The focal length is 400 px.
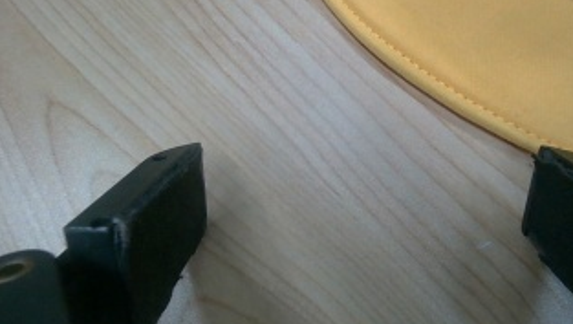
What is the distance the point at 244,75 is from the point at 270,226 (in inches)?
1.93

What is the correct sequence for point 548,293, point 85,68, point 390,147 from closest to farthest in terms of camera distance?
point 548,293 → point 390,147 → point 85,68

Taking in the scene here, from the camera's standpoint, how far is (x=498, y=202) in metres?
0.099

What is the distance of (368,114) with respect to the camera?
4.51 inches

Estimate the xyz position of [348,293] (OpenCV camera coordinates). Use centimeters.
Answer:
(1.5, 3.1, 9.4)

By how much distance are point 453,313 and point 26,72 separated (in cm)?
14.3

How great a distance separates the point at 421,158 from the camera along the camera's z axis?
10.7 centimetres

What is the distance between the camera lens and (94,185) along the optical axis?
11.3 cm

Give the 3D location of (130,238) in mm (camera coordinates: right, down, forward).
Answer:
(-24, 12, 64)

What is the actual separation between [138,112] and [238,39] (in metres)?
0.039

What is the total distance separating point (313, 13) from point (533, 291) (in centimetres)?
10.5

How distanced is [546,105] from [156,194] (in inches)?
3.85

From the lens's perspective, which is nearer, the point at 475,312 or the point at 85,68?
the point at 475,312

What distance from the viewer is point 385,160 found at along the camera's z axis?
108mm

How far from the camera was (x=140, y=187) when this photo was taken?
72 mm

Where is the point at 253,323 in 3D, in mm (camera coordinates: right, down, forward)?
(-7, 37, 93)

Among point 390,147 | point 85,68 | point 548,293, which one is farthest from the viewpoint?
point 85,68

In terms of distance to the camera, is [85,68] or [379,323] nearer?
[379,323]

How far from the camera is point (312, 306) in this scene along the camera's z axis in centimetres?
9.4

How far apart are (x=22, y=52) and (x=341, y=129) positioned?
107 mm

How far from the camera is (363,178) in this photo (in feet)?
0.348

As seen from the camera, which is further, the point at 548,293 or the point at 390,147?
the point at 390,147

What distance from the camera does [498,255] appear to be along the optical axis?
0.093 m
